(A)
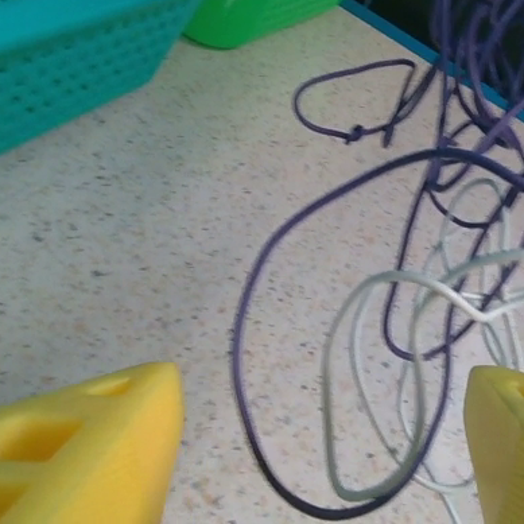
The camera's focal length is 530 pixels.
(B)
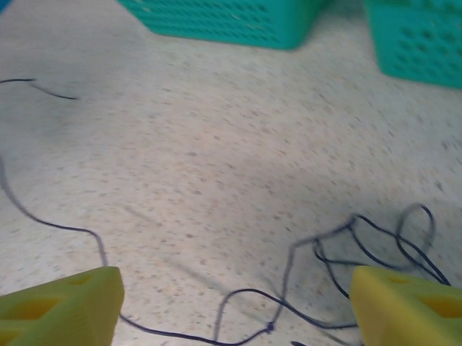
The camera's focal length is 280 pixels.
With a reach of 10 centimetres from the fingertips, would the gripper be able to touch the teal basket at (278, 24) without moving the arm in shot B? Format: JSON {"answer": false}
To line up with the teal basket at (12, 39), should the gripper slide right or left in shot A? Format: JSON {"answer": "left"}
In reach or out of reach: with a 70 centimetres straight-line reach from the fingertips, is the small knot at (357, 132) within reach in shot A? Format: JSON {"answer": true}
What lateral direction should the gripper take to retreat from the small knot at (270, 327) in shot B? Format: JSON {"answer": "left"}
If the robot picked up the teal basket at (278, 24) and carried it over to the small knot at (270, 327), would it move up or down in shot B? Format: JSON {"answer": "down"}
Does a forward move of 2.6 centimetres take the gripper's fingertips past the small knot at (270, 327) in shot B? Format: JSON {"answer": false}
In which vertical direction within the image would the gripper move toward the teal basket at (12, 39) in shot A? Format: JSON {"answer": "up"}
